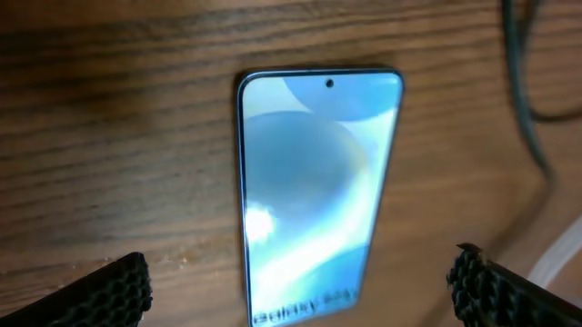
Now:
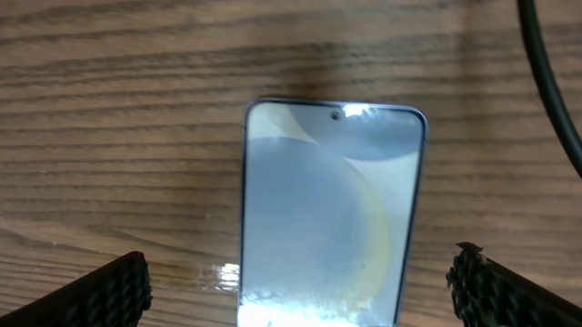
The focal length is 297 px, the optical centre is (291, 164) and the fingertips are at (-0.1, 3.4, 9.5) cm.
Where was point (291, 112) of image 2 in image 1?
[286, 84]
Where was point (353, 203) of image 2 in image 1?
[342, 163]
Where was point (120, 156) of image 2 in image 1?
[77, 159]
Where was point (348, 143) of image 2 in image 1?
[340, 107]
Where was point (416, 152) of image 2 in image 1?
[394, 107]
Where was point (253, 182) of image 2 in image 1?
[251, 160]
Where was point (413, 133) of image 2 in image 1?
[393, 91]
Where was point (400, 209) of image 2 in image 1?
[378, 159]
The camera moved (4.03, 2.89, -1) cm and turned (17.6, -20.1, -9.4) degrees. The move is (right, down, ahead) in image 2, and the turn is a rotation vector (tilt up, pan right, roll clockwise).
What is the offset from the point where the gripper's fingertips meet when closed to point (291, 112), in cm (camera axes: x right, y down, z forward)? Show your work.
Match in image 1: (286, 84)
Lens distortion: small
Corrected for the turn = (286, 84) rotated by (-17.6, 20.1, 9.4) degrees = (399, 185)
Parallax in x = 399 - 291 = 108 px
Pixels from centre = 399 - 291 = 108 px
Depth = (focal length · move right - pixels from centre · move ahead) / parallax = (297 · 4.03 - 108 · (-1)) / 108 = (1196.91 - (-108)) / 108 = 1304.91 / 108 = 12.1 cm
Right of the camera = (x - centre x) · depth / focal length = (291 - 291) · 12.1 / 297 = 0.0 cm
Down from the camera = (y - centre y) · depth / focal length = (112 - 164) · 12.1 / 297 = -2.1 cm
Offset = (right, down, depth) - fingertips = (0.0, -2.1, 12.1) - (-0.1, 3.4, 9.5) = (0.1, -5.5, 2.6) cm
Between the fingers? no
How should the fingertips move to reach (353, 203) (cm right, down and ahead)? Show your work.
Match in image 1: (342, 163)
Lens distortion: small
Corrected for the turn = (342, 163) rotated by (-17.6, 20.1, 9.4) degrees = (459, 285)
Parallax in x = 459 - 353 = 106 px
Pixels from centre = 459 - 291 = 168 px
Depth = (focal length · move right - pixels from centre · move ahead) / parallax = (297 · 4.03 - 168 · (-1)) / 106 = (1196.91 - (-168)) / 106 = 1364.91 / 106 = 12.9 cm
Right of the camera = (x - centre x) · depth / focal length = (353 - 291) · 12.9 / 297 = 2.7 cm
Down from the camera = (y - centre y) · depth / focal length = (203 - 164) · 12.9 / 297 = 1.7 cm
Offset = (right, down, depth) - fingertips = (2.7, 1.7, 12.9) - (-0.1, 3.4, 9.5) = (2.8, -1.7, 3.4) cm
Between the fingers? no
